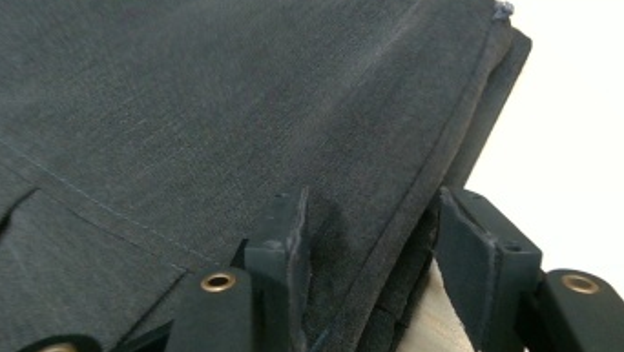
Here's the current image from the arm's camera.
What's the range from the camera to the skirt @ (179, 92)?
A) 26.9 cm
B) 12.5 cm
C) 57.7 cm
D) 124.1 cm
B

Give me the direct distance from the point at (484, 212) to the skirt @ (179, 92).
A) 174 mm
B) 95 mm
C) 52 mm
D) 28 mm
B

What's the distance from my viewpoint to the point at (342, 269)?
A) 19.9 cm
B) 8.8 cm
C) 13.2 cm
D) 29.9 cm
B

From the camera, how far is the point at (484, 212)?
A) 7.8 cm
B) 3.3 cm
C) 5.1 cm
A

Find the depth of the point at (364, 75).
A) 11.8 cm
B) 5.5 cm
A

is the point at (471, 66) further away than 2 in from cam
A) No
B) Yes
B

